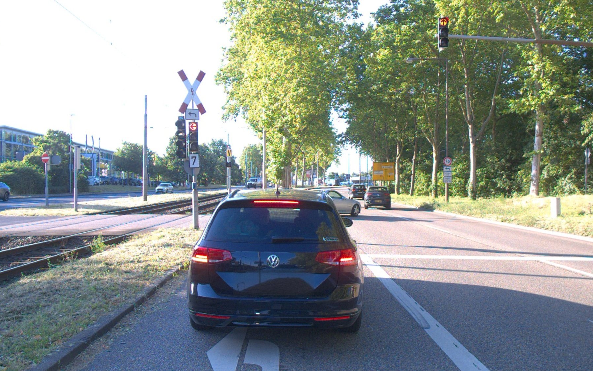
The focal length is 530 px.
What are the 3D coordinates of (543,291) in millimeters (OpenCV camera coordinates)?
(3697, 1507, 7915)

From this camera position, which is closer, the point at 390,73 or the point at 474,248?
the point at 474,248

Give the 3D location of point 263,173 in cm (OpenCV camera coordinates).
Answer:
(-264, -94, 4274)

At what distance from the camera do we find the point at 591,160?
34.7 m

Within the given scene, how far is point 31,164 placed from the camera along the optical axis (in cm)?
6942

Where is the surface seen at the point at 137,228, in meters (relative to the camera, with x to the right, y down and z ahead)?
(-5.18, 1.35, 17.37)

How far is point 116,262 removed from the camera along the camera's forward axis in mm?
9286

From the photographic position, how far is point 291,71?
35.7m

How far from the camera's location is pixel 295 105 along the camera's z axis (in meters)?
34.3

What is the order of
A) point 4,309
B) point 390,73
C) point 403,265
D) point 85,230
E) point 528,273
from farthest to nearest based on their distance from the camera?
point 390,73 > point 85,230 > point 403,265 > point 528,273 > point 4,309

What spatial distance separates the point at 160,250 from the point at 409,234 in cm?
866

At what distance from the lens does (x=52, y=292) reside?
22.4 feet

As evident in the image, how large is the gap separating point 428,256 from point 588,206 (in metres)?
15.0

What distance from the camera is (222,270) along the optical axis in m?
4.78

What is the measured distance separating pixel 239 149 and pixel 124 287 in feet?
68.8

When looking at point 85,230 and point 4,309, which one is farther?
point 85,230

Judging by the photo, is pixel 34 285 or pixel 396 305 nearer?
pixel 396 305

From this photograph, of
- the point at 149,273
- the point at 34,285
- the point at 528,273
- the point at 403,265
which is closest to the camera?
the point at 34,285

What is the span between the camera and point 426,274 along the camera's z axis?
9294 mm

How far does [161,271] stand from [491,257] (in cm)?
716

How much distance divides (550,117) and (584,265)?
91.9 ft

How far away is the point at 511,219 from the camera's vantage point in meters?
22.8

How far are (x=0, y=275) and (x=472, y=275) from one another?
7967 mm
